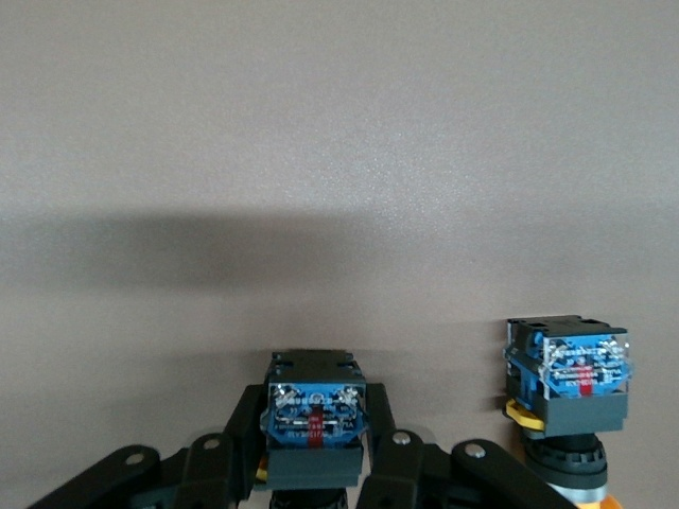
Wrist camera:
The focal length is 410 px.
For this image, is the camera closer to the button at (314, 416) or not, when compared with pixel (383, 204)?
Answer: Yes
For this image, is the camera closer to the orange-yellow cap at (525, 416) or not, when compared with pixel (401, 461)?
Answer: No
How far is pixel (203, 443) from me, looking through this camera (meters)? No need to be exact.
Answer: Approximately 0.11 meters
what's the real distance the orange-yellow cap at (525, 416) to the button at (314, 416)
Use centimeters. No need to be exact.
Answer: Approximately 8 centimeters
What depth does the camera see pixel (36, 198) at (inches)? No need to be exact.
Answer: Approximately 6 inches
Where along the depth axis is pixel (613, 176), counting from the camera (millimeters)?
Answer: Approximately 169 millimeters
